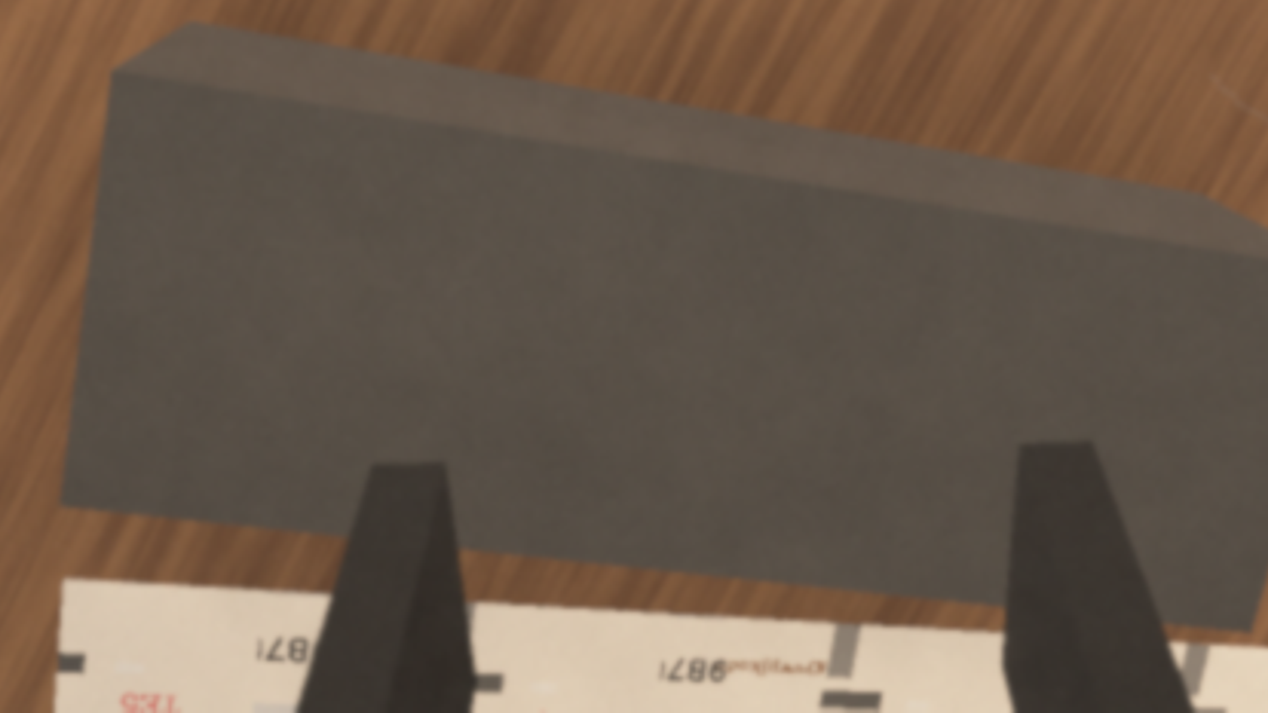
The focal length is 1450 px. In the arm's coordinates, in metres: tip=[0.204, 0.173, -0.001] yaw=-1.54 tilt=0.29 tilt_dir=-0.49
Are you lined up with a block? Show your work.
Block: at (669, 332)
Going straight down, the gripper lands at: (646, 297)
Gap right in the picture ≈ 0.003 m
Gap up in the picture ≈ -0.005 m
Picture right, in the arm's axes = (cos(yaw), sin(yaw)) = (cos(-1.54), sin(-1.54)) = (0.031, -1.000)
Picture up, in the arm's axes = (-sin(yaw), cos(yaw)) = (1.000, 0.031)
Move = gap right × picture right + gap up × picture up = 0.003 × (0.031, -1.000) + (-0.005) × (1.000, 0.031) = (-0.005, -0.003) m
Goal = tip + move = (0.204, 0.173) + (-0.005, -0.003) = (0.199, 0.170) m
Length of the move = √((-0.005)² + (-0.003)²) = 0.006 m
Lined up (within 0.02 m)? 0.006 < 0.02, so yes
